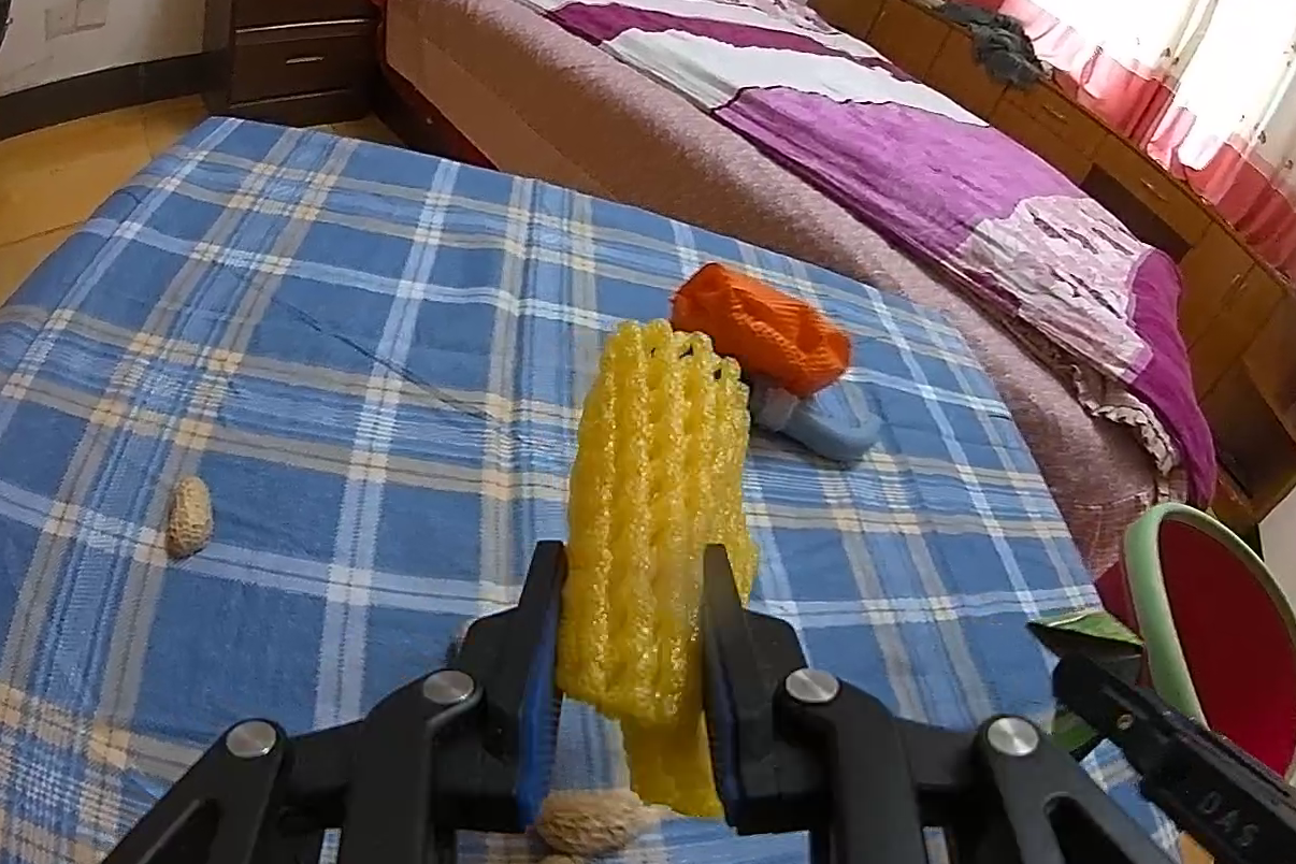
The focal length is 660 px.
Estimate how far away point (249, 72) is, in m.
1.224
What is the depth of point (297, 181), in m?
0.318
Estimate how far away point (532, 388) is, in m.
0.272
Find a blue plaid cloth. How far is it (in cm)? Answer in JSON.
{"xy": [363, 339], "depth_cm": 25.8}
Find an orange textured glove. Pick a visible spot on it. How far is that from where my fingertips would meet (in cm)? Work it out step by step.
Where the fingertips would meet: pixel (638, 565), depth ≈ 13.1 cm
Orange textured glove: pixel (781, 339), depth ≈ 27.7 cm
Forward = object depth − fingertip depth = 27.7 − 13.1 = 14.6 cm
Right of the fingertips ≈ 6.1 cm
Down from the fingertips ≈ -5.8 cm
Total distance = √(forward² + right² + down²) = √(14.6² + 6.1² + (-5.8)²) = 16.9 cm
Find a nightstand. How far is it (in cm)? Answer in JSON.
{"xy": [291, 24], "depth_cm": 121.9}
